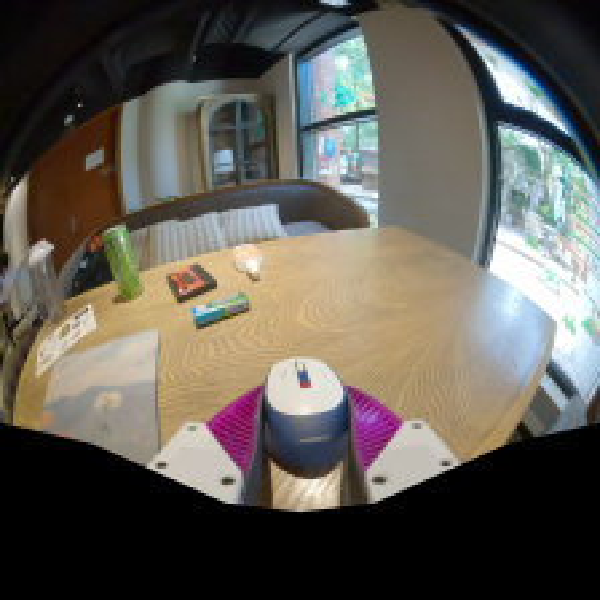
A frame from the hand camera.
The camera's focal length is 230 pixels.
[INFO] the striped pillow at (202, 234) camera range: 111.3 centimetres.
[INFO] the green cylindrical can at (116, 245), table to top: 14.0 centimetres.
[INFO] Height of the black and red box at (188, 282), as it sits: 1.6 centimetres.
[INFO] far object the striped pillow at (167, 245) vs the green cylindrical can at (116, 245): The striped pillow.
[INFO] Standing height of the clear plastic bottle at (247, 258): 2.3 centimetres.
